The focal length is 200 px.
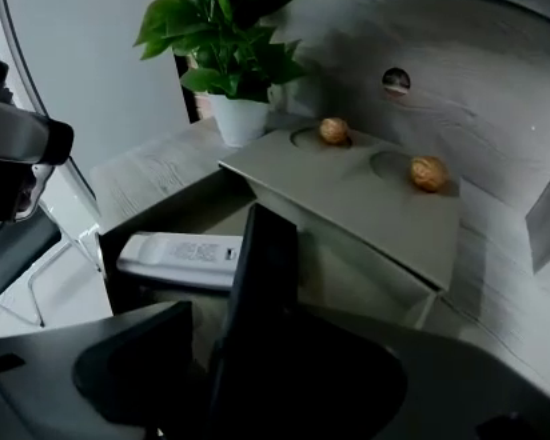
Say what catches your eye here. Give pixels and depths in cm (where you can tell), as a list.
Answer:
- white remote control (180, 258): 15.6 cm
- potted plant (227, 16)

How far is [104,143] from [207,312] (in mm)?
749

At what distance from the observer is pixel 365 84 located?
1.075 feet

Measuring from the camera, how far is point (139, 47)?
0.441m

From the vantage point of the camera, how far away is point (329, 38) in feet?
1.005

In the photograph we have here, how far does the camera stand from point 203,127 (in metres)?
0.421

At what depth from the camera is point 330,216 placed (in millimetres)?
163

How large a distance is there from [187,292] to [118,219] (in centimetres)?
16.1

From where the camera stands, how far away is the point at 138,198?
24.8 cm

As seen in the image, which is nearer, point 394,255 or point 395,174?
point 394,255

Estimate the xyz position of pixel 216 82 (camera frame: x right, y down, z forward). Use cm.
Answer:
(-6.6, -17.3, 21.2)

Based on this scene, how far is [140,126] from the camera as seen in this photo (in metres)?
0.599

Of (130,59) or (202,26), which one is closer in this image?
(202,26)

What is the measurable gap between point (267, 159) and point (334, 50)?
300 mm

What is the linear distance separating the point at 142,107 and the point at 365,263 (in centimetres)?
81.5

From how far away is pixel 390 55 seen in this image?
0.267 meters

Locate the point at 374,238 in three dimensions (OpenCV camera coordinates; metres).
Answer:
(0.074, 0.013, 0.148)

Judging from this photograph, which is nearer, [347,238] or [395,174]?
[347,238]
